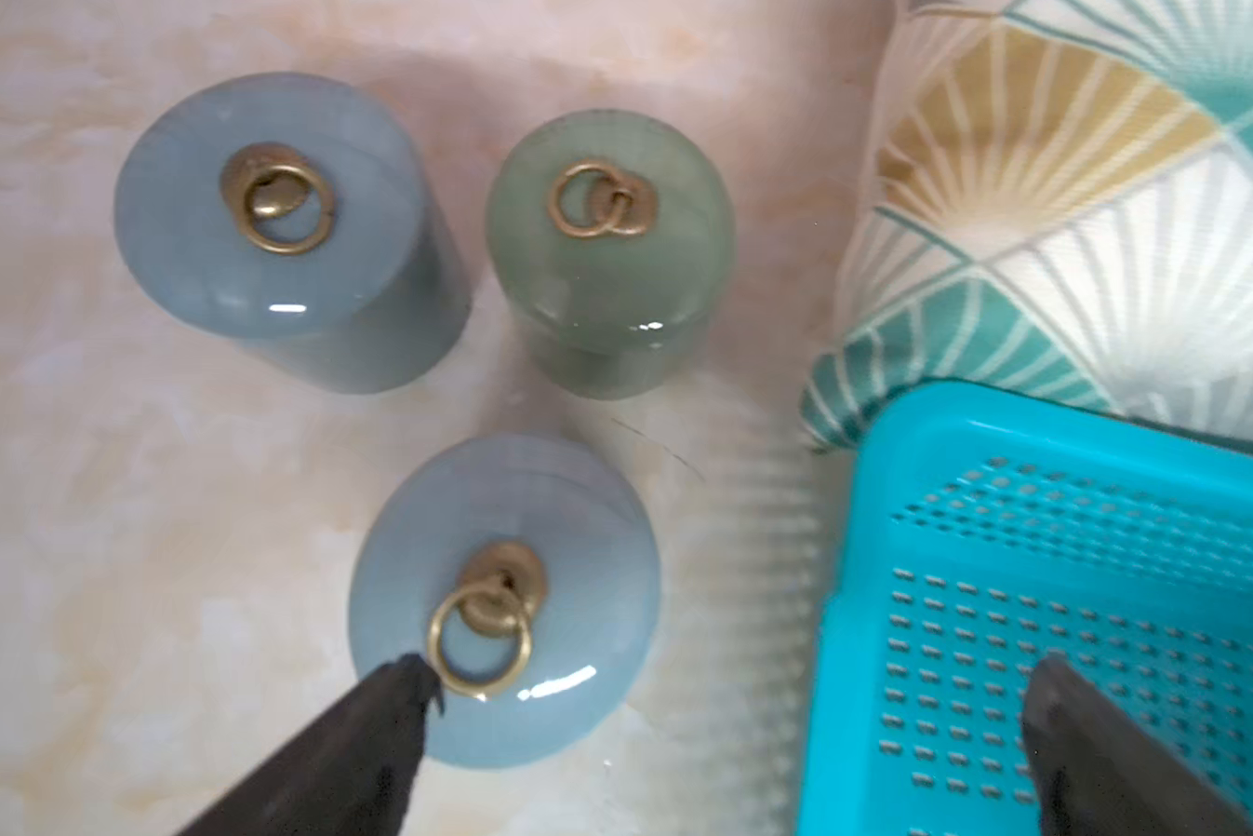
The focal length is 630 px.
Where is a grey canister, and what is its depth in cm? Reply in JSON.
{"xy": [276, 213], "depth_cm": 17.2}
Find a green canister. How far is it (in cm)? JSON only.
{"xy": [611, 209], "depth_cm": 19.0}
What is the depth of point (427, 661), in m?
0.150
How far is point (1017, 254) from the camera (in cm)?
17.4
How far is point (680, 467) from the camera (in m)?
0.266
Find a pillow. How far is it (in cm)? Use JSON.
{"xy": [1232, 174], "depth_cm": 17.5}
